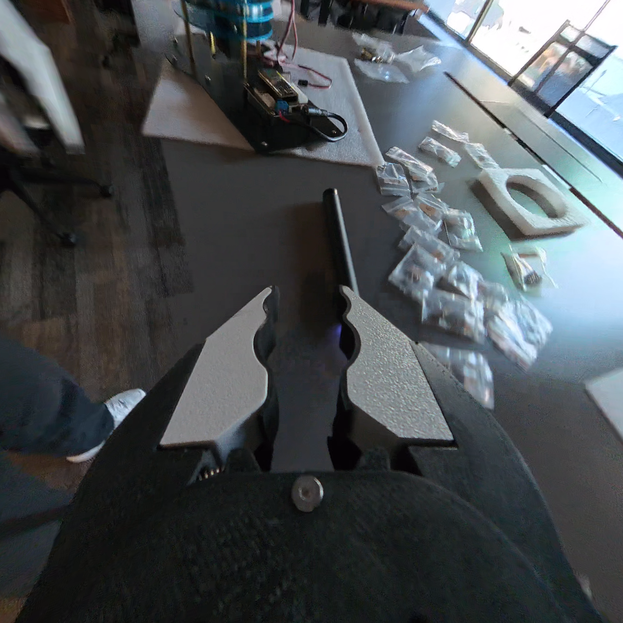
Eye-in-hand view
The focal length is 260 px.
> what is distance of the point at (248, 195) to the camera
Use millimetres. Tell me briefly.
From the lens, the point at (248, 195) is about 269 millimetres away.
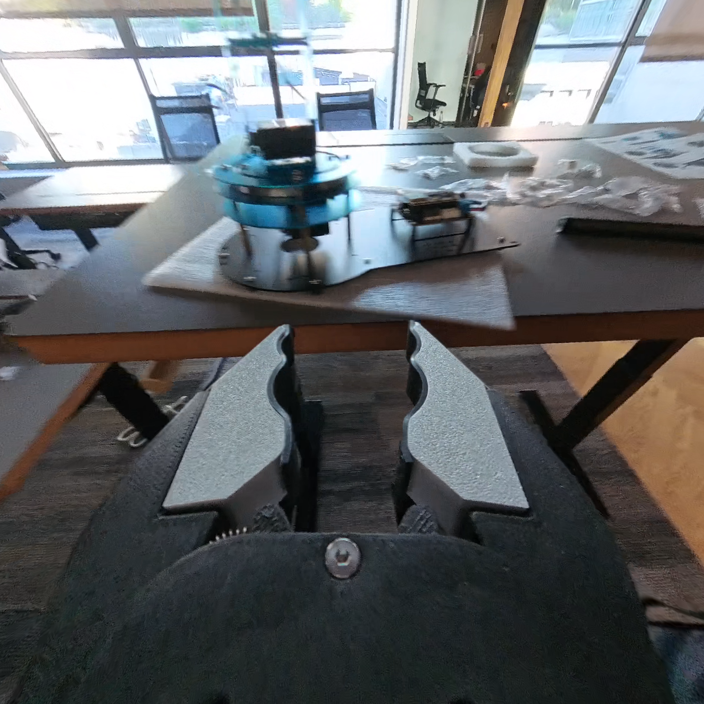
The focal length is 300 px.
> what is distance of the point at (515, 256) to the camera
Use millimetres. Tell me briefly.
From the lens, the point at (515, 256) is about 290 millimetres away.
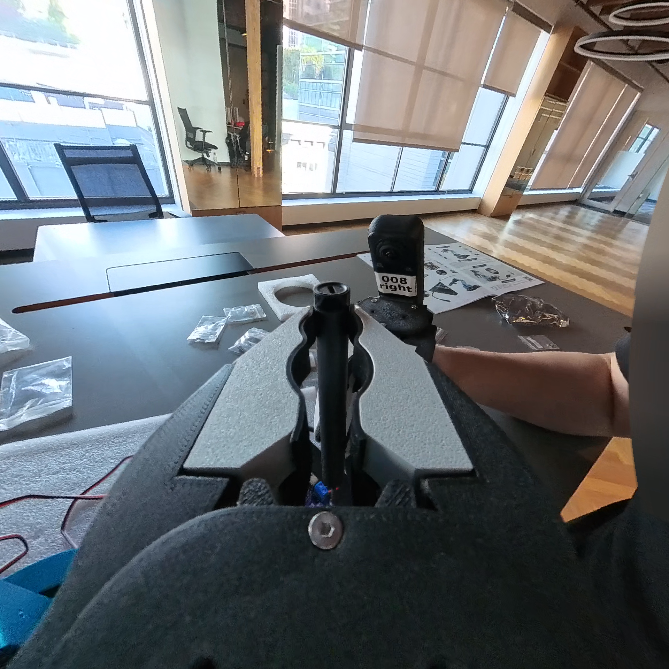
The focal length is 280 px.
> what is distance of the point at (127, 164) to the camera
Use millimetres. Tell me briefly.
From the lens, the point at (127, 164) is about 1898 millimetres away.
